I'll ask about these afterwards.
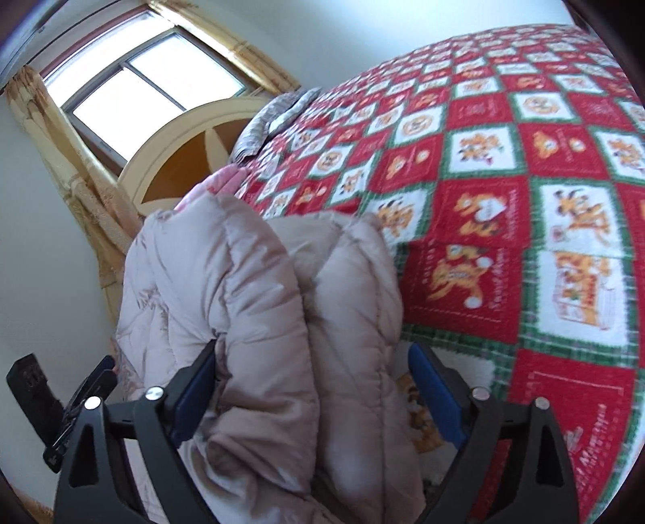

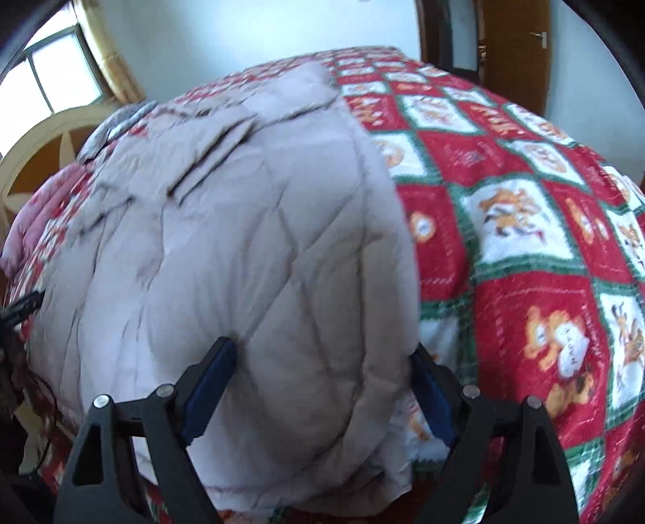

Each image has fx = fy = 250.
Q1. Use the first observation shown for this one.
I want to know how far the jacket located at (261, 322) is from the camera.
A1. 0.102 m

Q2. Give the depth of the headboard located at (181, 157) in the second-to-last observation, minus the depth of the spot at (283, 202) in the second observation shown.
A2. 0.967 m

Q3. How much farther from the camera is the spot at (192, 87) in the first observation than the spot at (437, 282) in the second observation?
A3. 1.074 m

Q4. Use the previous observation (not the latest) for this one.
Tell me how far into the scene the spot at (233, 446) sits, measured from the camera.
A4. 0.068 m

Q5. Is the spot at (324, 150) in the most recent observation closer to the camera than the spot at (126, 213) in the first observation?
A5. yes

